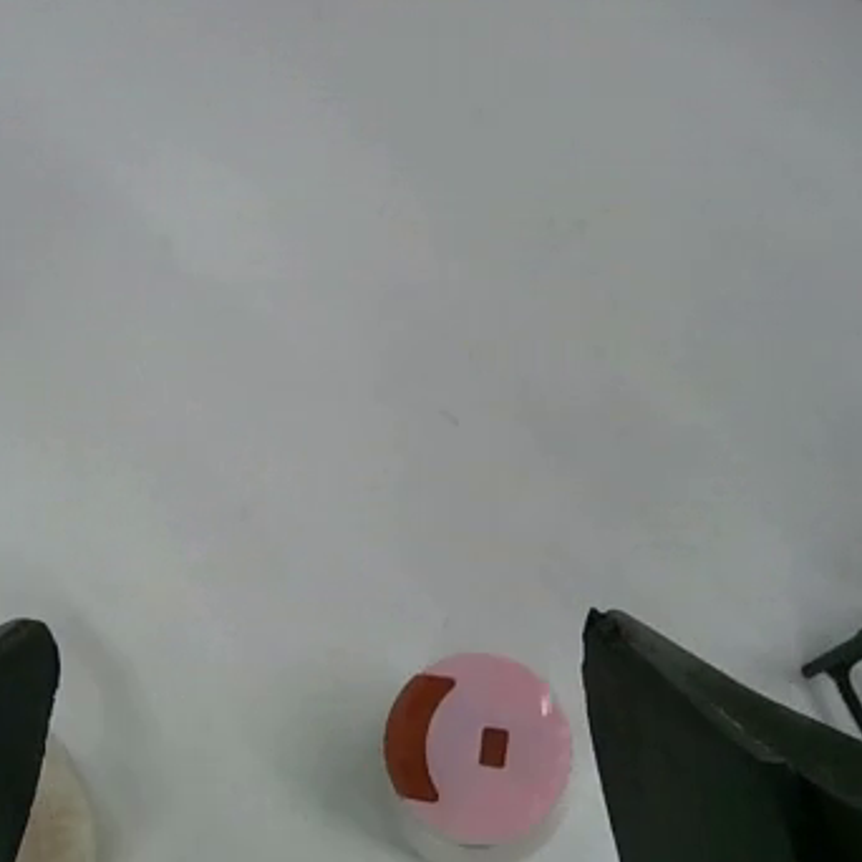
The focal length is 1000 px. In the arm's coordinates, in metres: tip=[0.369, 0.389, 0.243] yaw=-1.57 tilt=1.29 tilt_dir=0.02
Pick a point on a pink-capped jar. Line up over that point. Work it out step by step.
Pink-capped jar: at (480, 734)
Spot straight below the gripper: (375, 760)
Gap right in the picture ≈ 0.026 m
Gap up in the picture ≈ 0.005 m
Picture right, in the arm's axes = (cos(yaw), sin(yaw)) = (cos(-1.57), sin(-1.57)) = (0.001, -1.000)
Picture up, in the arm's axes = (-sin(yaw), cos(yaw)) = (1.000, 0.001)
Move = gap right * picture right + gap up * picture up = 0.026 * (0.001, -1.000) + 0.005 * (1.000, 0.001) = (0.005, -0.026) m
New position = tip + move = (0.369, 0.389) + (0.005, -0.026) = (0.374, 0.363) m
Distance to move = sqrt(0.005^2 + (-0.026)^2) = 0.026 m
Already lined up (within 0.02 m)? 0.026 >= 0.02, so no
